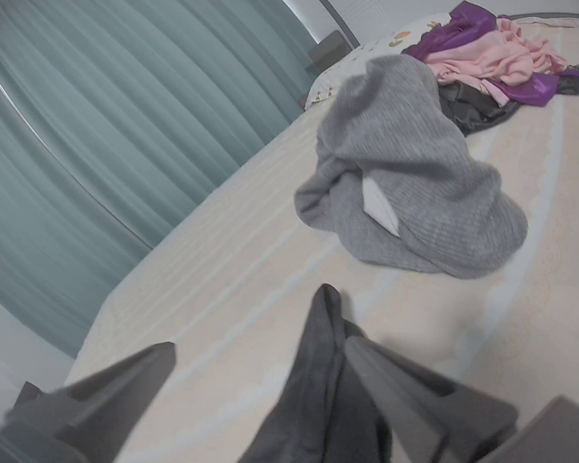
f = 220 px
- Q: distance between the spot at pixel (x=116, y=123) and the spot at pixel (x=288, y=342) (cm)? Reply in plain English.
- The spot at pixel (x=116, y=123) and the spot at pixel (x=288, y=342) are 141.4 centimeters apart.
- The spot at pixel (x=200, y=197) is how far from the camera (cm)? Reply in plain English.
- From where the picture was taken, the spot at pixel (x=200, y=197) is about 124.6 centimeters away.
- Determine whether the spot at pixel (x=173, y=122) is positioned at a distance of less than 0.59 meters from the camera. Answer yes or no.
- no
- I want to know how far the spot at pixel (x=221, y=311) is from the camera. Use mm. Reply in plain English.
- The spot at pixel (x=221, y=311) sits 248 millimeters from the camera.
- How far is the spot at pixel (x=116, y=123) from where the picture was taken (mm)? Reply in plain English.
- From the lens, the spot at pixel (x=116, y=123) is about 906 millimeters away.
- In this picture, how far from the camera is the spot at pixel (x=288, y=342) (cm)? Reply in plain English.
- Looking through the camera, the spot at pixel (x=288, y=342) is about 16.7 centimeters away.
